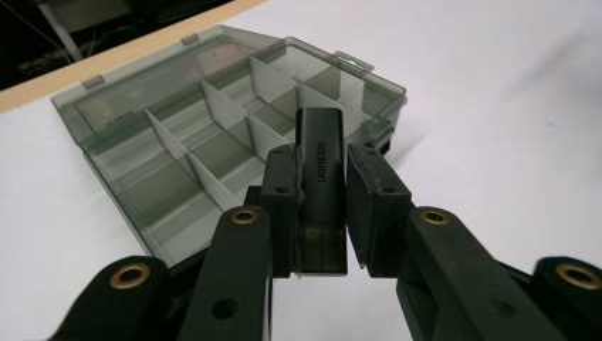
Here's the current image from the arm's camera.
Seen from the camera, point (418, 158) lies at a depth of 23.4 centimetres.
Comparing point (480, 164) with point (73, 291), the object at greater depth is point (480, 164).
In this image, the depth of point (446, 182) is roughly 21.8 centimetres.
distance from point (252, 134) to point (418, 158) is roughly 12.6 centimetres
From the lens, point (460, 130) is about 25.1 centimetres away.
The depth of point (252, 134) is 22.3 centimetres.
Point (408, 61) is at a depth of 32.1 centimetres.
